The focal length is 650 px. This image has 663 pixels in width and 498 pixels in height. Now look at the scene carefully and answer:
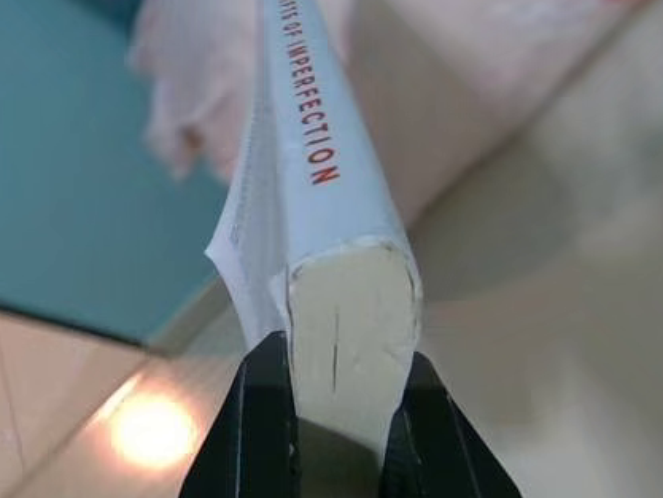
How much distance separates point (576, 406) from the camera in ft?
0.947

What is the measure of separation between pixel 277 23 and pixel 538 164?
0.229 metres

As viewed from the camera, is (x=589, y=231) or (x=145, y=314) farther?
(x=145, y=314)

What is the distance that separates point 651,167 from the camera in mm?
309

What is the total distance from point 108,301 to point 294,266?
91.1 cm

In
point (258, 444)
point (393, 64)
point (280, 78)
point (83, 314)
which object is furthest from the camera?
point (83, 314)

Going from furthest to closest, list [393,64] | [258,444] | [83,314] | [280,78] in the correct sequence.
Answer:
[83,314] → [393,64] → [280,78] → [258,444]

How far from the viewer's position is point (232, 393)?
81mm

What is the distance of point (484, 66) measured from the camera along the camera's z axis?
1.032 ft

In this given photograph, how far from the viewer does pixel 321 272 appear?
0.233ft

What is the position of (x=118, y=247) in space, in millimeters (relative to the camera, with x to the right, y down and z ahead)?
(-290, -3, 862)

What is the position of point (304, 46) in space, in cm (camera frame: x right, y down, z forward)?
(-0.6, -4.1, 13.1)

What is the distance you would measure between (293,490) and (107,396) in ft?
4.019

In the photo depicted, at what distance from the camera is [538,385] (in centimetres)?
30.2

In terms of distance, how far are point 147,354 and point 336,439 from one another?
114.9 cm

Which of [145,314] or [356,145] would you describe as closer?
[356,145]

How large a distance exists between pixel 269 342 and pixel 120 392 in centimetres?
117.5

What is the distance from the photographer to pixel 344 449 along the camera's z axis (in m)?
0.080

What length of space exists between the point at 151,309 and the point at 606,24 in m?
0.781

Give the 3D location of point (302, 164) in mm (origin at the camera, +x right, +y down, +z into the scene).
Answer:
(-4, -12, 91)

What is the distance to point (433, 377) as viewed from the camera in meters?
0.082

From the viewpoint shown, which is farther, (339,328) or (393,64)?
(393,64)

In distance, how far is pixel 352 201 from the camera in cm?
7.8
